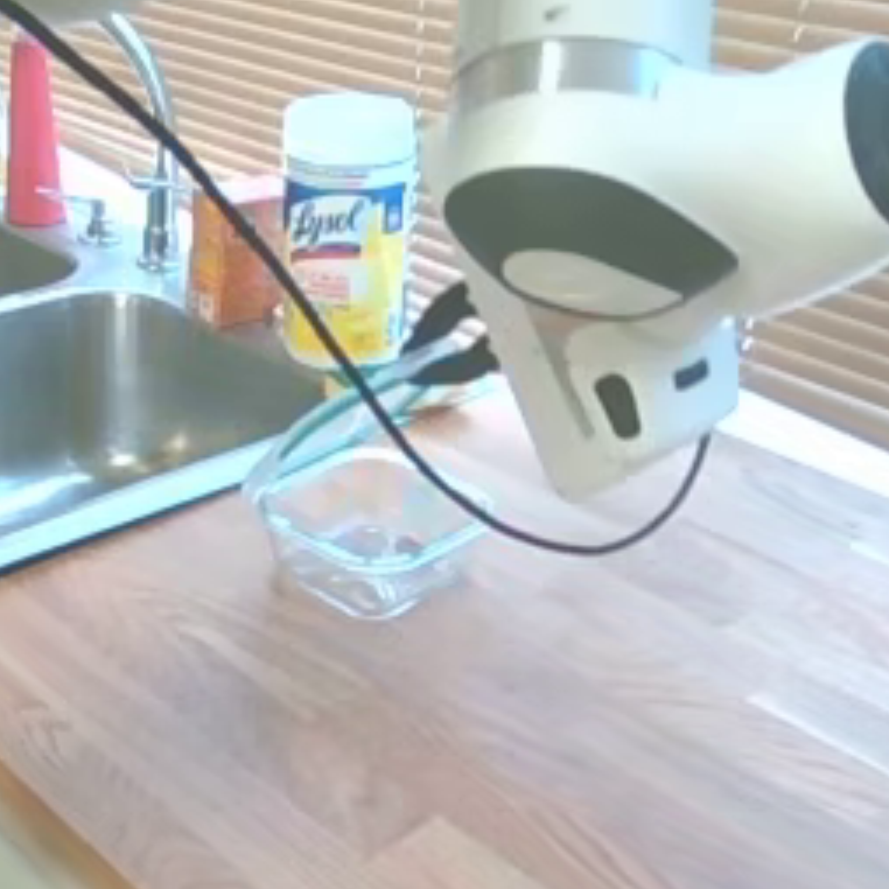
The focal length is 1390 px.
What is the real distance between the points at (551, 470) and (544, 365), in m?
0.056
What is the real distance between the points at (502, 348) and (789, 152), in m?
0.233
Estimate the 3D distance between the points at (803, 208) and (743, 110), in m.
0.040
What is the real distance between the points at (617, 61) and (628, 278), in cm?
7.4
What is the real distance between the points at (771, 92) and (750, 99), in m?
0.007
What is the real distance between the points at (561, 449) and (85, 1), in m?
0.384
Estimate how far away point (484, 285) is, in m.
0.685
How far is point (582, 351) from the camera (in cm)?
61.1
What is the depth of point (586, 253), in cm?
48.2
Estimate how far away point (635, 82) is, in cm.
47.0
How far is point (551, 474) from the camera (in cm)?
69.4
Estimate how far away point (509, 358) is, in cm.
69.0
